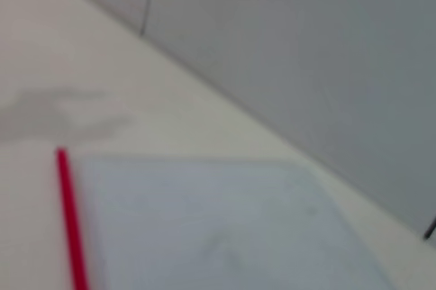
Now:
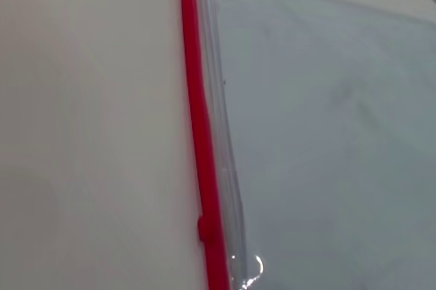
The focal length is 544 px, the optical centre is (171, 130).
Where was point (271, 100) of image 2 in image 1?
[148, 268]
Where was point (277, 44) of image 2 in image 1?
[150, 213]
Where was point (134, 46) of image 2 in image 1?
[19, 247]
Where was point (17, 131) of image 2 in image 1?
out of view
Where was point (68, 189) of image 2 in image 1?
out of view
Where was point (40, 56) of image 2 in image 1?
out of view
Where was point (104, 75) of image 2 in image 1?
out of view
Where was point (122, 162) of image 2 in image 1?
out of view
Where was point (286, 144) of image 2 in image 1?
out of view
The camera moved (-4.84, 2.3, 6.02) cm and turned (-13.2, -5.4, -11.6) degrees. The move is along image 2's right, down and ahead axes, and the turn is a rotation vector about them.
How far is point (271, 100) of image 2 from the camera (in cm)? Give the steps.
In image 1: (148, 268)
Lens distortion: small
With the camera's turn undone = (148, 268) rotated by (13.2, 5.4, 11.6) degrees = (185, 138)
Disparity in x = 185 − 271 = -86 px
Pixels from centre = 185 − 171 = 14 px
Depth = (focal length × move right − pixels from centre × move ahead) / disparity = (544 × (-4.84) − 14 × 6.02) / (-86) = (-2632.96 − 84.28) / (-86) = -2717.24 / (-86) = 31.6 cm
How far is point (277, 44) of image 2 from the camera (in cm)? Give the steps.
In image 1: (150, 213)
Lens distortion: small
With the camera's turn undone = (150, 213) rotated by (13.2, 5.4, 11.6) degrees = (198, 87)
Disparity in x = 198 − 277 = -79 px
Pixels from centre = 198 − 171 = 27 px
Depth = (focal length × move right − pixels from centre × move ahead) / disparity = (544 × (-4.84) − 27 × 6.02) / (-79) = (-2632.96 − 162.54) / (-79) = -2795.5 / (-79) = 35.4 cm
